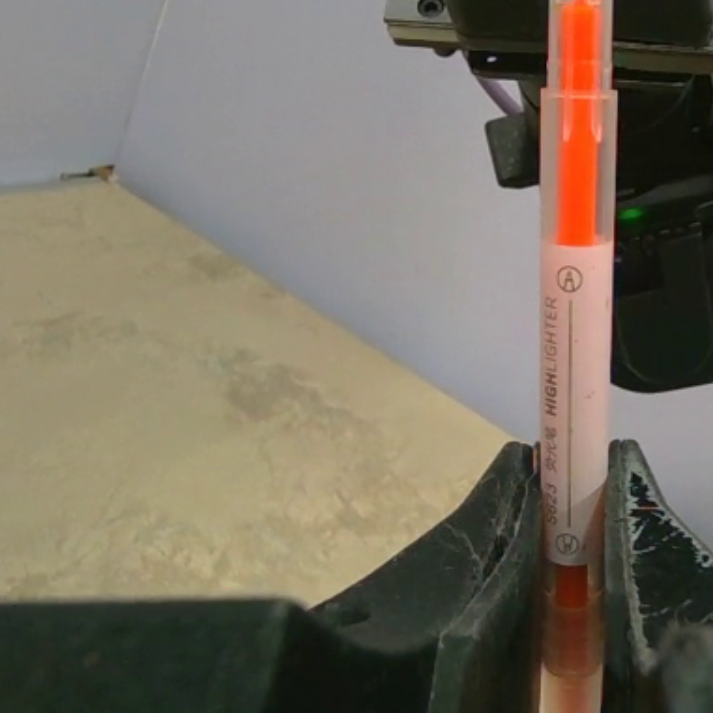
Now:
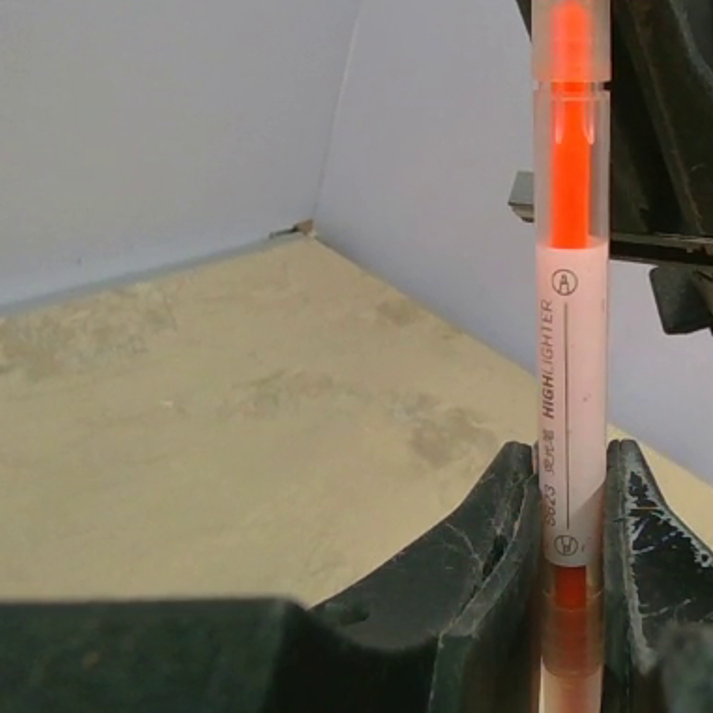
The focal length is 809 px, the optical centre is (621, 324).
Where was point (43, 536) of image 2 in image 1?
out of view
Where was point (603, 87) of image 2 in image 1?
moved
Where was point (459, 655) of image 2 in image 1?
on the gripper
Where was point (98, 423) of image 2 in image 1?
out of view
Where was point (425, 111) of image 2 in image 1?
[256, 56]
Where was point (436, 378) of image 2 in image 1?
[256, 334]
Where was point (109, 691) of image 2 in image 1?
on the gripper
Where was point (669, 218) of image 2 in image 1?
moved
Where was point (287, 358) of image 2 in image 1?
[81, 300]
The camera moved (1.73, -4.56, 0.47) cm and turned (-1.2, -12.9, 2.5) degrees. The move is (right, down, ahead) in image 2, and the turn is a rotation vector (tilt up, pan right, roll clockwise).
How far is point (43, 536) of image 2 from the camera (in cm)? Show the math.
Match in image 1: out of view, so can't triangulate
Depth ≈ 46.0 cm
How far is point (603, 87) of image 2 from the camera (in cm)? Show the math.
Match in image 1: it moved, so can't triangulate
Depth ≈ 10.2 cm
